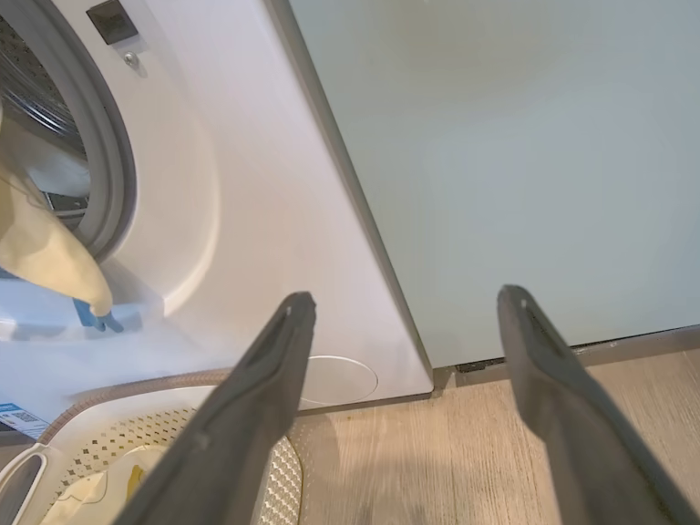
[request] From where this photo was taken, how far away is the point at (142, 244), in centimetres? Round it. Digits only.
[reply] 41
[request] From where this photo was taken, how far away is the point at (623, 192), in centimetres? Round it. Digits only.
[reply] 31
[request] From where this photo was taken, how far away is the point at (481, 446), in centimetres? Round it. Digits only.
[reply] 49
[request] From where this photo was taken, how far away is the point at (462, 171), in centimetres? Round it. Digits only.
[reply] 30
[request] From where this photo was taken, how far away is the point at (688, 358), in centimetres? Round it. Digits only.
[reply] 47
